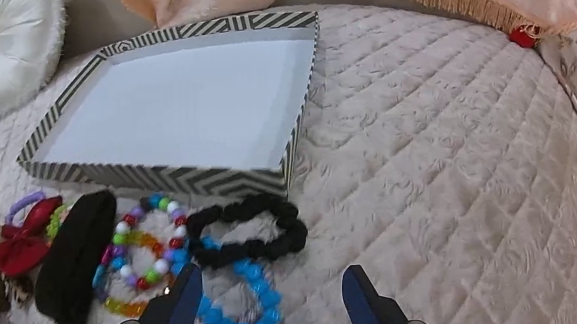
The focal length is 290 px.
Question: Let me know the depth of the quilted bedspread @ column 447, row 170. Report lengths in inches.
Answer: About 7.1 inches.

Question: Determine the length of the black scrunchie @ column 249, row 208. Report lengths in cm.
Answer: I make the black scrunchie @ column 249, row 208 about 6.8 centimetres.

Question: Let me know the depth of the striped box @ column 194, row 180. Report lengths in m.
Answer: It's 0.189 metres away.

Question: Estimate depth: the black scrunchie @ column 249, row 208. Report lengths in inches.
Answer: I'd say 7.4 inches.

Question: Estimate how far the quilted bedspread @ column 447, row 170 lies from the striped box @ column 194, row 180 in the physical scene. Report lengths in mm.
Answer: approx 180 millimetres

